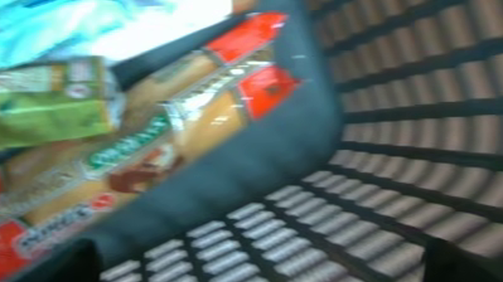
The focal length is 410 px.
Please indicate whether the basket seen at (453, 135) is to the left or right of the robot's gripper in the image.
Right
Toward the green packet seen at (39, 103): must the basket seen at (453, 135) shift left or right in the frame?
Left
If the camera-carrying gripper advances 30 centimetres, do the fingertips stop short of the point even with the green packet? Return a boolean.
False
